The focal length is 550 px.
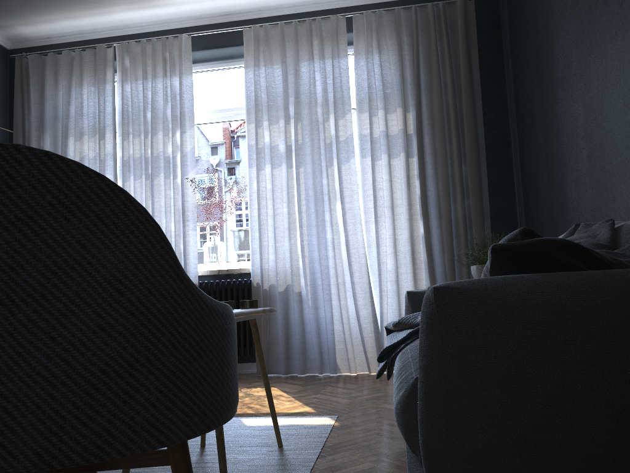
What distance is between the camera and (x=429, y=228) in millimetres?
4031

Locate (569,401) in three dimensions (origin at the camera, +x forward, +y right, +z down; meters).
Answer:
(0.79, 0.37, 0.23)

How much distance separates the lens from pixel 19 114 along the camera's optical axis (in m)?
4.68

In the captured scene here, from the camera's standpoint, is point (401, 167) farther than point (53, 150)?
No

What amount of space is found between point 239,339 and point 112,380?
11.7ft

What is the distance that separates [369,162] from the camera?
164 inches

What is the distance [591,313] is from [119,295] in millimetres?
706

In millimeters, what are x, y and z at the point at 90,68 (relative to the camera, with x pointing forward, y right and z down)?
(4622, -1905, -1499)

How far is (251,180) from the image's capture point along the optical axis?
14.1 feet

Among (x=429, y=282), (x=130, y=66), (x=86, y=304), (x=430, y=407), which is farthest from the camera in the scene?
(x=130, y=66)

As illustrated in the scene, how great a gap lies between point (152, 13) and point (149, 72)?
0.51 meters

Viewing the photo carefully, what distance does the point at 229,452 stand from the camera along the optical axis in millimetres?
2087

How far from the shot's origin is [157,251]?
0.86 meters

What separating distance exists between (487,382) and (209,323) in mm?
470

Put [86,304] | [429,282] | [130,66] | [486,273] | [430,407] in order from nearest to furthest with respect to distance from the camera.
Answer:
[86,304], [430,407], [486,273], [429,282], [130,66]

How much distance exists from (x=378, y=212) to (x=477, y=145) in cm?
88

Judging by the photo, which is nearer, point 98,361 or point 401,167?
point 98,361

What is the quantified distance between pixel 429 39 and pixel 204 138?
2064 mm

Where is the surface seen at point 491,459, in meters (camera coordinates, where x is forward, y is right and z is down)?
(0.83, 0.27, 0.33)

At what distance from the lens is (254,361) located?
14.3ft

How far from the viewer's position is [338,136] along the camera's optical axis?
4187 millimetres

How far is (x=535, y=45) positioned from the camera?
3.39 metres

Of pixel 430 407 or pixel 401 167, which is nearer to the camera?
pixel 430 407
